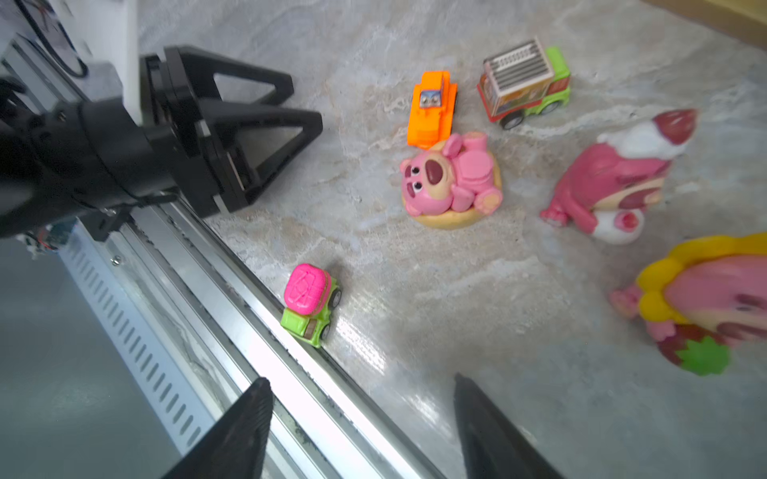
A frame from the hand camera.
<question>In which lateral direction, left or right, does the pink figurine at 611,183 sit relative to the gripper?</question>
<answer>right</answer>
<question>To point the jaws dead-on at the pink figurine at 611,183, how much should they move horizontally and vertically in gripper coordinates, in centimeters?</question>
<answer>11.0 to the right and 5.5 up</answer>
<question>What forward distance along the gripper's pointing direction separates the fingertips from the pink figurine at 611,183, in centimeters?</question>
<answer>5.2</answer>
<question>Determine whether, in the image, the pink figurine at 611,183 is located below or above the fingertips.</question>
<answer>above</answer>
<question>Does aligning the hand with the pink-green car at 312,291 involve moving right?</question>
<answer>no</answer>
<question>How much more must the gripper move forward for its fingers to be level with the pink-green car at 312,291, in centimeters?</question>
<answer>7.4</answer>
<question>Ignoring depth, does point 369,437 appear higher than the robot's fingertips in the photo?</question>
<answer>no</answer>
